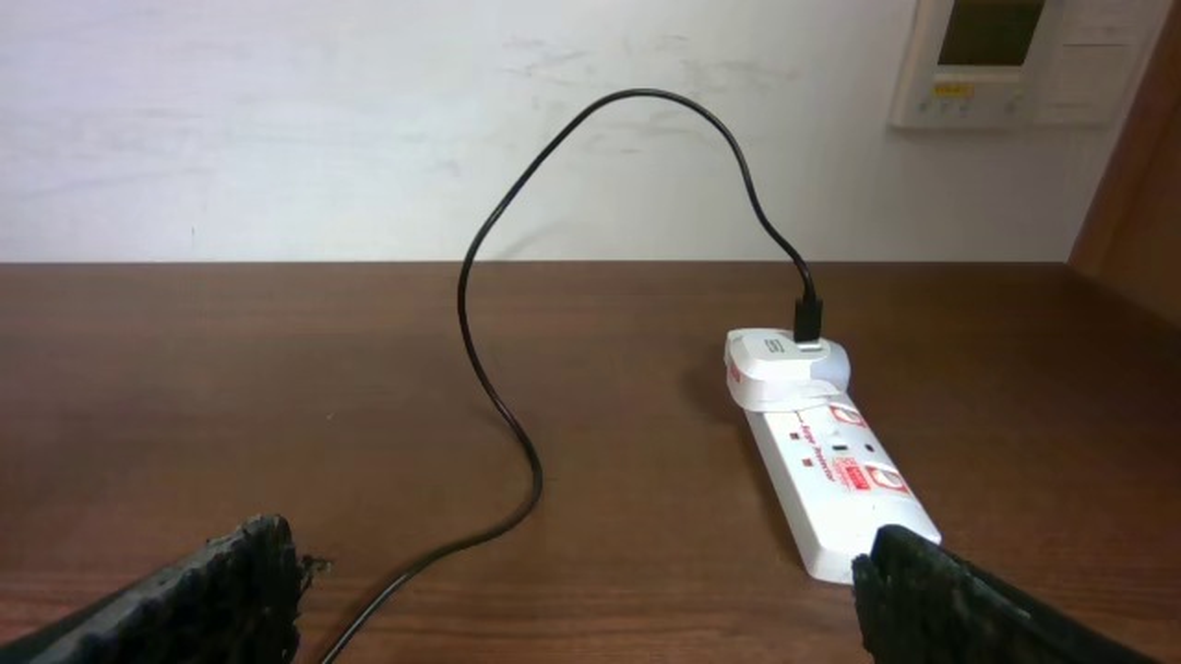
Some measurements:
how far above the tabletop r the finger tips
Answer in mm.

I'd estimate 168mm.

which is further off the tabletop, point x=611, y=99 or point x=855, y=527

Point x=611, y=99 is higher.

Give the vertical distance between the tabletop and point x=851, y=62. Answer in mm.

Its height is 195mm.

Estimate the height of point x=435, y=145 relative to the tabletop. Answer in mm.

Its height is 119mm.

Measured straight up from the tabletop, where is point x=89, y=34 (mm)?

It's 209mm up.

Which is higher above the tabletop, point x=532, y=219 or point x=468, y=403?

It's point x=532, y=219.

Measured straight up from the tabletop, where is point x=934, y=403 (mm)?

Its height is 0mm.

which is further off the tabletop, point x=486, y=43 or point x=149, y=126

Point x=486, y=43 is higher.

